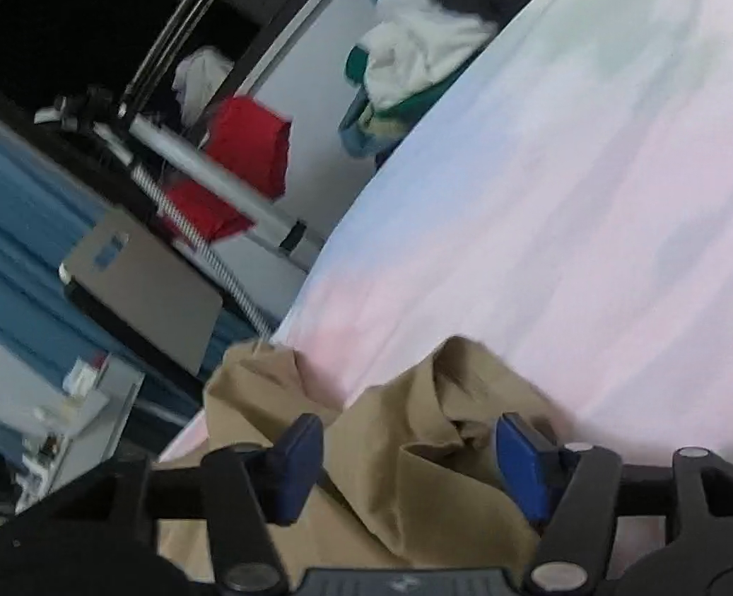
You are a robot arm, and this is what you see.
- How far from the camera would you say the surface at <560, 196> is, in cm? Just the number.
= 22.1
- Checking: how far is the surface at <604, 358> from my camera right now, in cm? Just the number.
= 16.1
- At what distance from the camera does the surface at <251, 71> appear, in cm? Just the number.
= 142.5
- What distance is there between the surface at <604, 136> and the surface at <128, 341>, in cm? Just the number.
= 93.7
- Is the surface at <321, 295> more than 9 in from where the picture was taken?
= Yes.
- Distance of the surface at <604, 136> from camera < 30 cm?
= Yes.
